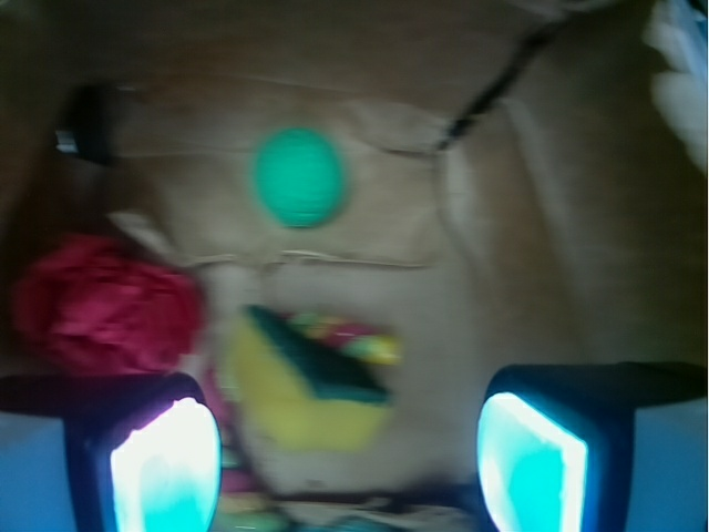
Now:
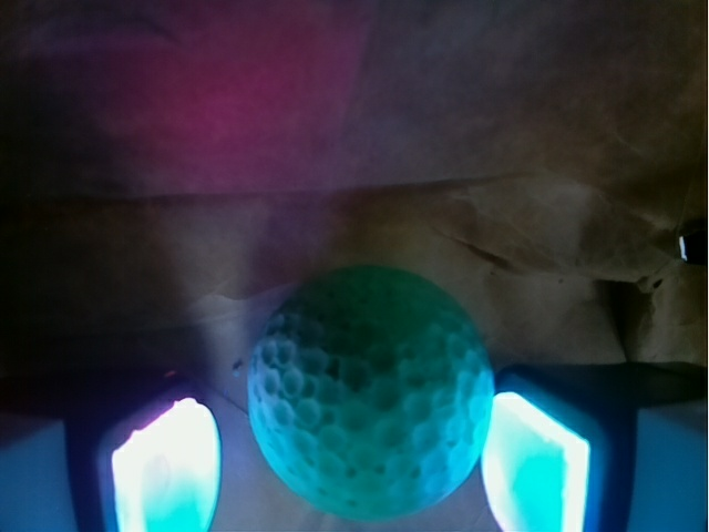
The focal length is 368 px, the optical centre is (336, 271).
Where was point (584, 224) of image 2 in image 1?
[406, 120]
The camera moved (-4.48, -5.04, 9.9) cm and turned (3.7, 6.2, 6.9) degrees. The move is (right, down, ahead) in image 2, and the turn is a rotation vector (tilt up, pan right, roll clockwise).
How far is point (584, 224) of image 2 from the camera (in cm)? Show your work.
Same point in image 1: (406, 120)
Lens distortion: too large to triangulate
Depth by eye ≈ 7.2 cm
